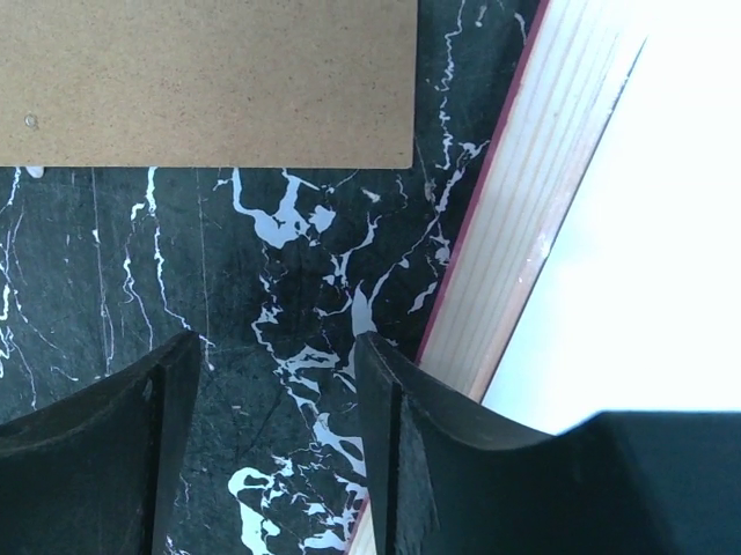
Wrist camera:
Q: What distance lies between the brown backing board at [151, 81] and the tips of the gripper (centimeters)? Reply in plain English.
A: Distance from the fingertips to the brown backing board at [151, 81]: 8.1 cm.
